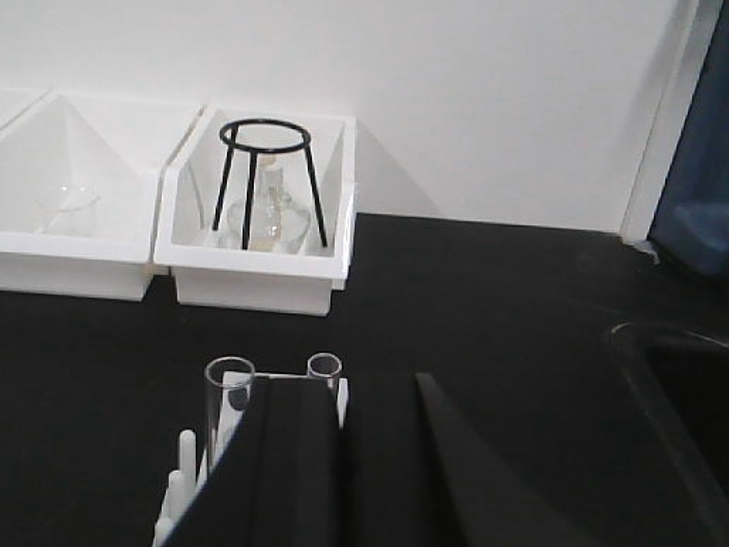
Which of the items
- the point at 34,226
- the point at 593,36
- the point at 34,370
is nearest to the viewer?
the point at 34,370

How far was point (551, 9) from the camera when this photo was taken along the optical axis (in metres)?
0.684

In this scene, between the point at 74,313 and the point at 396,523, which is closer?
the point at 396,523

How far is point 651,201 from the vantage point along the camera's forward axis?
77.9cm

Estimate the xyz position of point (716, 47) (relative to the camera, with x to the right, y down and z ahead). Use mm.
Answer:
(339, -219, 688)

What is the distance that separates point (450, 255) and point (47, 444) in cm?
41.9

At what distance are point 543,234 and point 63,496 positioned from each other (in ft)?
1.822

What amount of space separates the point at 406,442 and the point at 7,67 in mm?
747

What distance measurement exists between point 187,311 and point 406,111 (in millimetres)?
314

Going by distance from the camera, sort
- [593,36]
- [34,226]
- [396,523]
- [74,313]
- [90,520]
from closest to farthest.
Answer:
[396,523]
[90,520]
[74,313]
[34,226]
[593,36]

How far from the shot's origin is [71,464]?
0.442 metres

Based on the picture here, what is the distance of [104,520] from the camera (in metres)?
0.409

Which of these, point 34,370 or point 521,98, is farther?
point 521,98

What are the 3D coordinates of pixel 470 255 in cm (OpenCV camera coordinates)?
(10.9, -1.8, 73.1)

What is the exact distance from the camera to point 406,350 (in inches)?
22.78

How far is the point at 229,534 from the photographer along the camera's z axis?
0.076 m

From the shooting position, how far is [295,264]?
1.832ft

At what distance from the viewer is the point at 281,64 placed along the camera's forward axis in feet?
2.319

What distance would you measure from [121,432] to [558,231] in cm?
52.2

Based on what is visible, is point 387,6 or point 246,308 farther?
point 387,6

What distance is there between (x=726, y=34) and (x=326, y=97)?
1.273 feet

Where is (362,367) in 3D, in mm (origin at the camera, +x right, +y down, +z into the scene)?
(-2, 73, 553)

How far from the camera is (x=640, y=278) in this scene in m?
0.725
